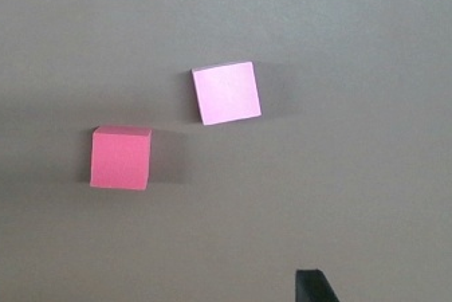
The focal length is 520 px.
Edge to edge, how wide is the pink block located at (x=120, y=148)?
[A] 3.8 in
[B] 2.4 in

[B] 2.4 in

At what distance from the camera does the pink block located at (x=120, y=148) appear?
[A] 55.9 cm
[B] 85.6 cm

[A] 55.9 cm

